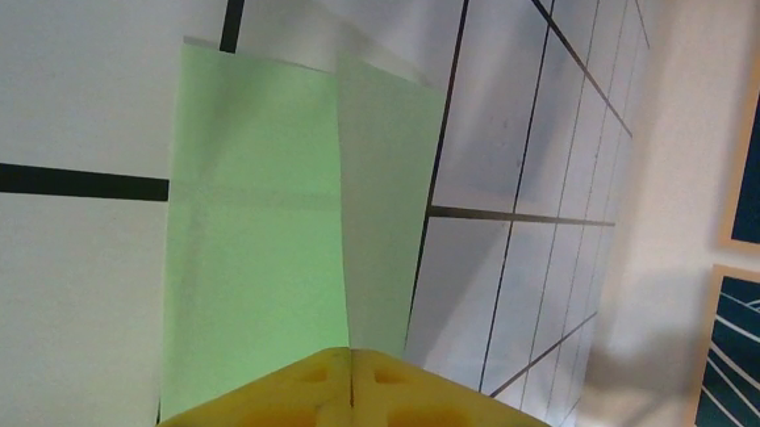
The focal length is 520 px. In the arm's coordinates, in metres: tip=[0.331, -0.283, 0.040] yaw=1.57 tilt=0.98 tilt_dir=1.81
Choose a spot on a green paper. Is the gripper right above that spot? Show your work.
Green paper: at (262, 248)
Where the gripper would land: (230, 327)
Error right in the picture ~ 0.010 m
Error up in the picture ~ 0.015 m
Picture right, in the arm's axes = (cos(yaw), sin(yaw)) = (cos(1.57), sin(1.57)) = (0.001, 1.000)
Picture up, in the arm's axes = (-sin(yaw), cos(yaw)) = (-1.000, 0.001)
Move = error right * picture right + error up * picture up = 0.010 * (0.001, 1.000) + 0.015 * (-1.000, 0.001) = (-0.015, 0.010) m
New position = tip + move = (0.331, -0.283) + (-0.015, 0.010) = (0.316, -0.273) m
Length of the move = sqrt((-0.015)**2 + 0.010**2) = 0.018 m
Lined up (within 0.02 m)? 0.018 < 0.02, so yes
